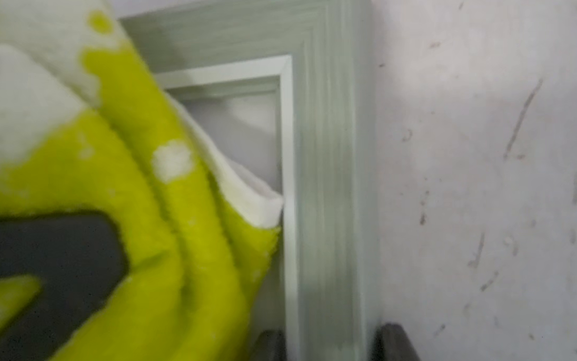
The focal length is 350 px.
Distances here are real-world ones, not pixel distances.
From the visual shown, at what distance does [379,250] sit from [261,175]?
39 millimetres

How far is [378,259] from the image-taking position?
9.7cm

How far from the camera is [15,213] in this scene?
0.080m

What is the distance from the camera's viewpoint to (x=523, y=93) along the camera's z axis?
0.081 meters

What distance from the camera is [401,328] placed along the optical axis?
9.2 centimetres

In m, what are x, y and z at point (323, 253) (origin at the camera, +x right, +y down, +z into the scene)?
(0.009, 0.017, 0.089)

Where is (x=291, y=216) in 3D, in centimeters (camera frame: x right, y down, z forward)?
(0.2, 0.8, 9.3)

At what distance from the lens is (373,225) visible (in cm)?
9.5

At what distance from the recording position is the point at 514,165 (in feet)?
0.270

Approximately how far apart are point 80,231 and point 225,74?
0.160ft

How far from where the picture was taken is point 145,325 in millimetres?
89

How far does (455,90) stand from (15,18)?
104 mm

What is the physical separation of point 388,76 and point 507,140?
35mm

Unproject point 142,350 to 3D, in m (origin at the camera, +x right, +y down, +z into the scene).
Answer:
(-0.033, 0.036, 0.089)

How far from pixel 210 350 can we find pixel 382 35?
0.292 feet

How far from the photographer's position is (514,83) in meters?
0.081

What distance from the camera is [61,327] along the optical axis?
0.082m

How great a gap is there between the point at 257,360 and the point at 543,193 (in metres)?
0.077
